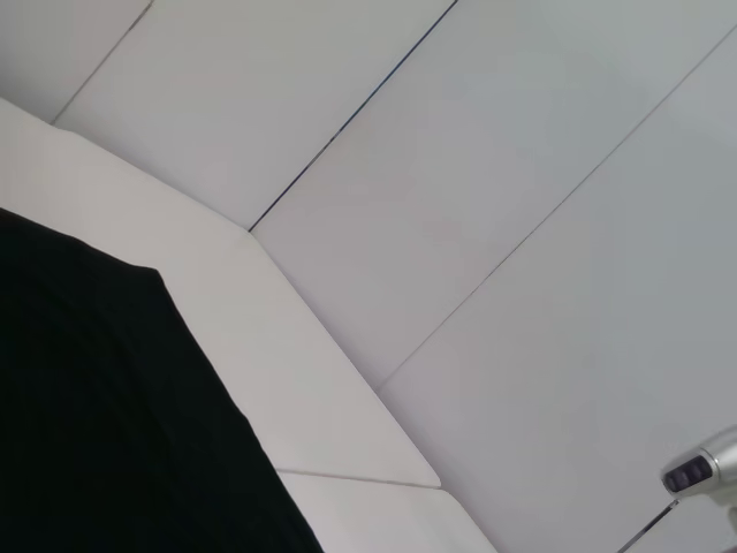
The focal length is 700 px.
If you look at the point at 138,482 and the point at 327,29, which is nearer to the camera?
the point at 138,482

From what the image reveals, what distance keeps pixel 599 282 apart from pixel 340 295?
15.37 inches

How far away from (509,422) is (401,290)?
24.7 cm

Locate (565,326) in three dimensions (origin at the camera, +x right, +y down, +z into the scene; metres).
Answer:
(0.260, 0.058, 0.892)

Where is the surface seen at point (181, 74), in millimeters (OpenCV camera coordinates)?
(-245, -283, 968)

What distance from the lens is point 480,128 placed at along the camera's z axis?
3.335 feet

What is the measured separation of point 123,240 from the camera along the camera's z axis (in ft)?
2.50

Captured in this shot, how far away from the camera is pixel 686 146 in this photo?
2.823ft

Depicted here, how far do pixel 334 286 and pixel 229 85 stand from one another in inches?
13.21

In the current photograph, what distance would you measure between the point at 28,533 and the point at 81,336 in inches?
8.07

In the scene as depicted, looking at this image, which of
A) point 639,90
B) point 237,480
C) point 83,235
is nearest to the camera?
point 237,480

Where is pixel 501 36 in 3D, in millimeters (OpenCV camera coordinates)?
(206, -357, 1030)

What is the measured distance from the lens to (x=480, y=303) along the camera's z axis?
3.153 ft

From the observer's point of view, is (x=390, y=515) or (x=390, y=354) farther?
(x=390, y=354)

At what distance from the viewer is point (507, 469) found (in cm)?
89.7

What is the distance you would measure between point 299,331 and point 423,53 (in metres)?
0.48

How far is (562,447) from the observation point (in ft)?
2.84

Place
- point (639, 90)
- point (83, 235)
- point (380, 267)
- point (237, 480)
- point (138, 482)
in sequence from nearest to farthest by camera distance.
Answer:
point (138, 482) → point (237, 480) → point (83, 235) → point (639, 90) → point (380, 267)

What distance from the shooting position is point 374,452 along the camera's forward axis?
832 millimetres

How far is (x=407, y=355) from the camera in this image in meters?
1.01

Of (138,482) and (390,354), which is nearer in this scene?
(138,482)

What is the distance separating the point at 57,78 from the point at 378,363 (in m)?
0.57

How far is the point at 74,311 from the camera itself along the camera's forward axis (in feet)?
1.85
